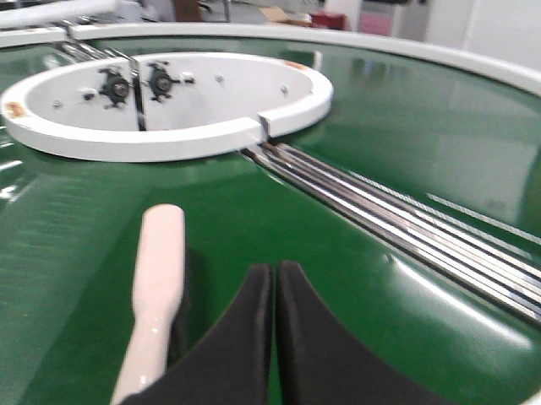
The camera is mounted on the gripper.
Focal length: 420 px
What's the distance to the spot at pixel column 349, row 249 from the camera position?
17.8 in
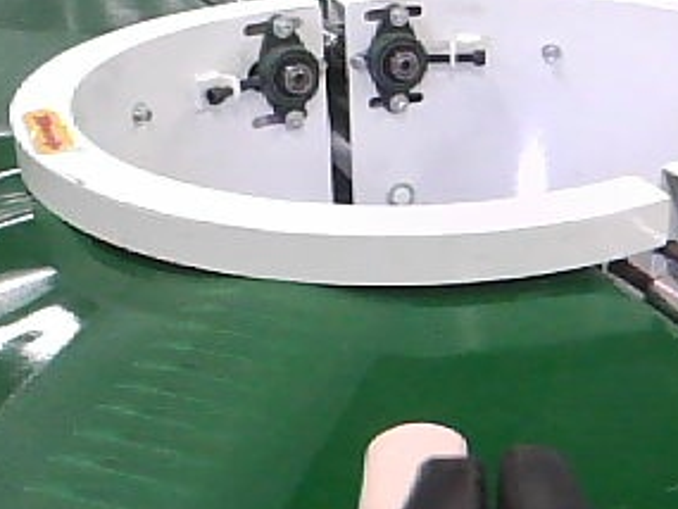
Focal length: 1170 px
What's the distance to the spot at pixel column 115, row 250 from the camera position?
28.4 in
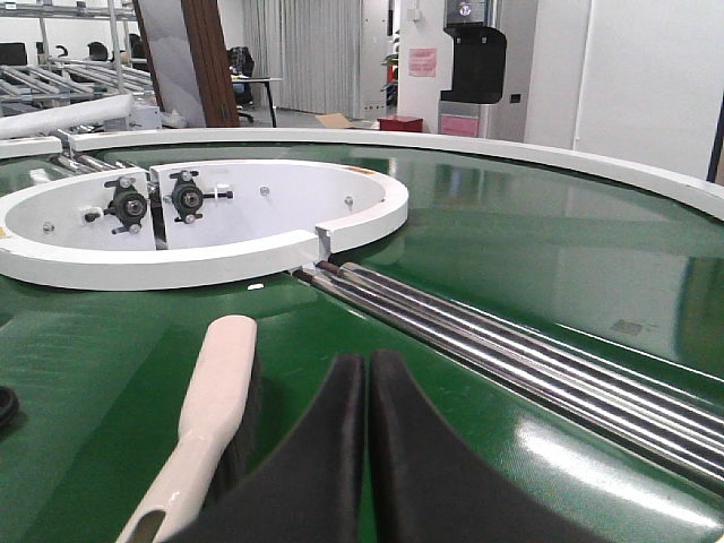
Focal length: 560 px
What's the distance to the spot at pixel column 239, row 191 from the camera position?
45.5 in
